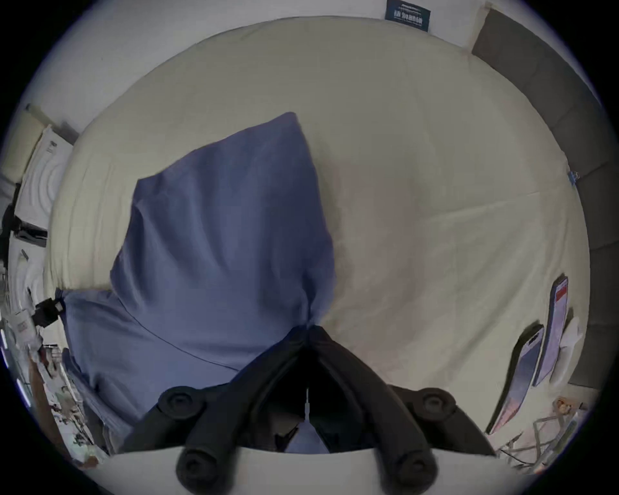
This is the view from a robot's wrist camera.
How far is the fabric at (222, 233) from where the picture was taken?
13.8 cm.

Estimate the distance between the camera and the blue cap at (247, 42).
There isn't a blue cap in this view.

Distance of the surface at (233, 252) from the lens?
13.7 cm.

